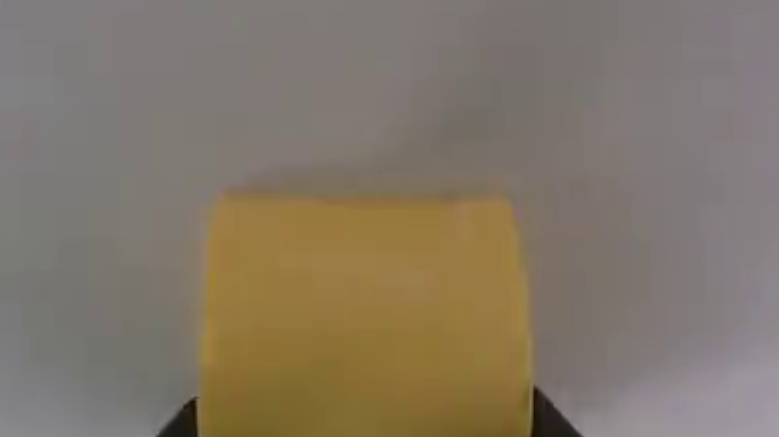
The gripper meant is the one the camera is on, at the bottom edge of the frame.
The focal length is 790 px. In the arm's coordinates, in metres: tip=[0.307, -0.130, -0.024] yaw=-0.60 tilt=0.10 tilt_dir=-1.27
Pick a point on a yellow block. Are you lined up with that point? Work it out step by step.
Yellow block: pixel (365, 333)
Spot straight below the gripper: (365, 433)
Offset right in the image ≈ 0.000 m
Offset up in the image ≈ 0.025 m
Image right, in the arm's axes = (cos(yaw), sin(yaw)) = (cos(-0.60), sin(-0.60)) = (0.825, -0.565)
Image up, in the arm's axes = (-sin(yaw), cos(yaw)) = (0.565, 0.825)
Move = offset right * image right + offset up * image up = 0.000 * (0.825, -0.565) + 0.025 * (0.565, 0.825) = (0.014, 0.021) m
Goal = tip + move = (0.307, -0.130) + (0.014, 0.021) = (0.321, -0.109) m
Distance to move = sqrt(0.014^2 + 0.021^2) = 0.025 m
Lined up (within 0.02 m)? 0.025 >= 0.02, so no
